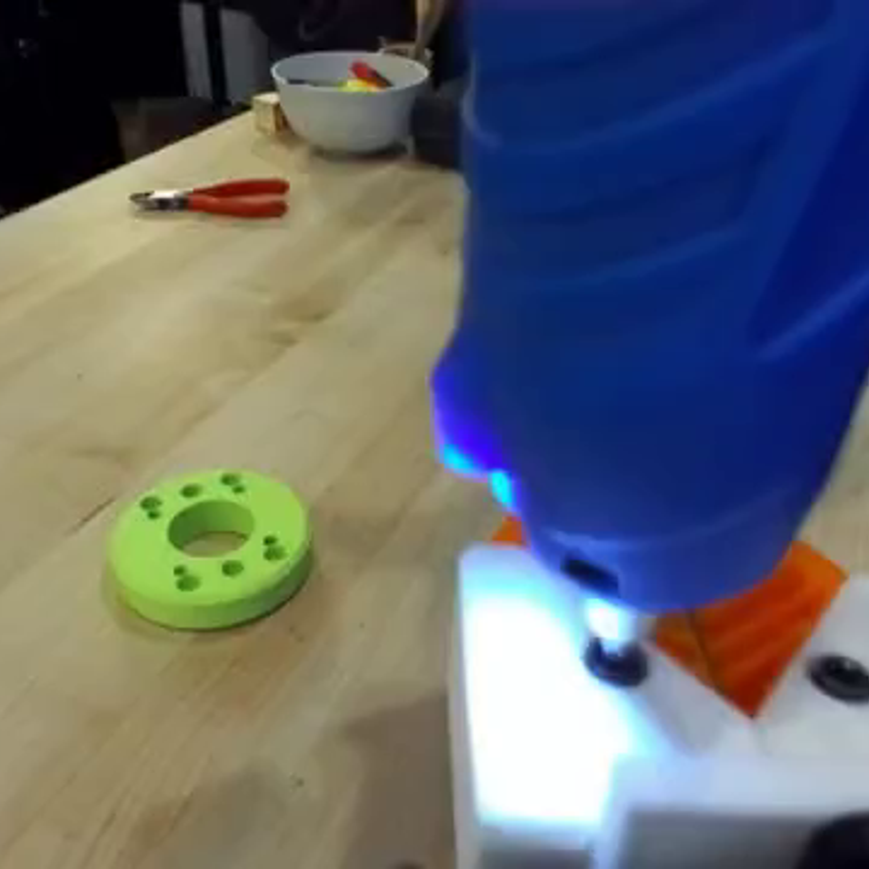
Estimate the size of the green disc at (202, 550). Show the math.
Physical span ≈ 8.7 cm
Opposite edges: (109, 550), (310, 550)
Apparent span = 310 - 109 = 201 px
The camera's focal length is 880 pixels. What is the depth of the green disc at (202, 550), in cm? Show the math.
Depth = focal length × physical span / apparent span = 880 × 8.7 / 201 = 38.1 cm
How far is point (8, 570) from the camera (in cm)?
39.7
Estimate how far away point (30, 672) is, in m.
0.352
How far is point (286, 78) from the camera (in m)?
0.856
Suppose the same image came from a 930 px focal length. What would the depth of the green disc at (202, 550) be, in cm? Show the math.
Depth = focal length × physical span / apparent span = 930 × 8.7 / 201 = 40.3 cm
